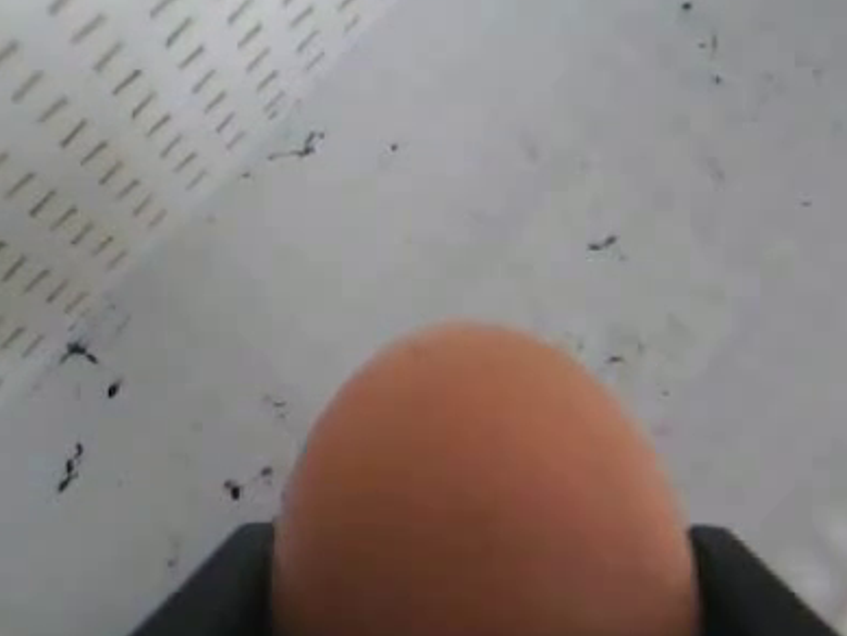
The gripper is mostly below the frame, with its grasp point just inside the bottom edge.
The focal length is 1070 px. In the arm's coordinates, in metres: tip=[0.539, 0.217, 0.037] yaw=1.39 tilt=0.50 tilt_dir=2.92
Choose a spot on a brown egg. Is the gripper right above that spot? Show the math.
Brown egg: pixel (482, 589)
Going straight down, the gripper lands at: (490, 608)
Offset right in the image ~ -0.003 m
Offset up in the image ~ 0.006 m
Image right, in the arm's axes = (cos(yaw), sin(yaw)) = (cos(1.39), sin(1.39)) = (0.180, 0.984)
Image up, in the arm's axes = (-sin(yaw), cos(yaw)) = (-0.984, 0.180)
Move = offset right * image right + offset up * image up = -0.003 * (0.180, 0.984) + 0.006 * (-0.984, 0.180) = (-0.006, -0.002) m
Target = tip + move = (0.539, 0.217) + (-0.006, -0.002) = (0.533, 0.215) m
Distance to move = sqrt((-0.006)**2 + (-0.002)**2) = 0.006 m
Lined up (within 0.02 m)? 0.006 < 0.02, so yes
